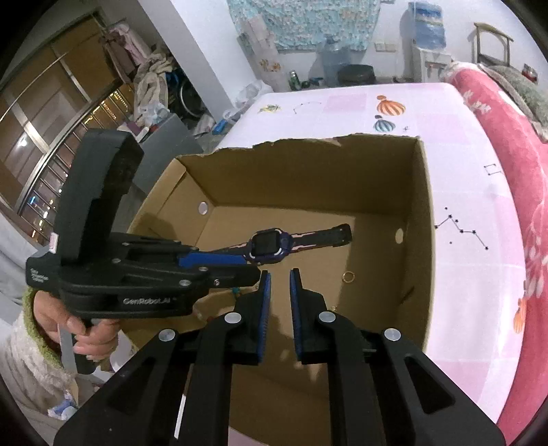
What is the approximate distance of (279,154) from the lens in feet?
0.664

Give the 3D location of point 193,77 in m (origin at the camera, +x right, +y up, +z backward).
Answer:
(-0.681, 1.167, -1.253)

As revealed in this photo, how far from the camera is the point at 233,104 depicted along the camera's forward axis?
144.4 cm

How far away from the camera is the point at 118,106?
5.181 ft

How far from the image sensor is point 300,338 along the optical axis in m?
0.069

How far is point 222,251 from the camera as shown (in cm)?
28.1

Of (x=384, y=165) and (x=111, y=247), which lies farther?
(x=384, y=165)

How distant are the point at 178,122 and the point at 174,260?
1405 mm

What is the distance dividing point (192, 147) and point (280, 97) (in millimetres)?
1118

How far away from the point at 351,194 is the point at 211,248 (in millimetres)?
205

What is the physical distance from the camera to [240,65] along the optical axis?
4.576 feet

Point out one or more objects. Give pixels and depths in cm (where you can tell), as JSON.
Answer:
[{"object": "pink table", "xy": [455, 191], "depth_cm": 19.7}, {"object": "water dispenser", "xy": [426, 27]}, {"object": "purple watch", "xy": [270, 245], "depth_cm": 24.6}, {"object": "gold ring", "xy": [349, 276]}, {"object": "open cardboard box", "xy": [423, 240], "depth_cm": 11.3}]

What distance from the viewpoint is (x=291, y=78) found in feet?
4.849

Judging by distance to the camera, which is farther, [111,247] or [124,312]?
[111,247]

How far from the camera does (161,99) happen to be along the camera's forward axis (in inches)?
52.03

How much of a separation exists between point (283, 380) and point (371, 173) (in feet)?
0.726

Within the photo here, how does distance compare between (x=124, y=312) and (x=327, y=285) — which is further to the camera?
(x=327, y=285)

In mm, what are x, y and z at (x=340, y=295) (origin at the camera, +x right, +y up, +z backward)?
(61, -71, -200)
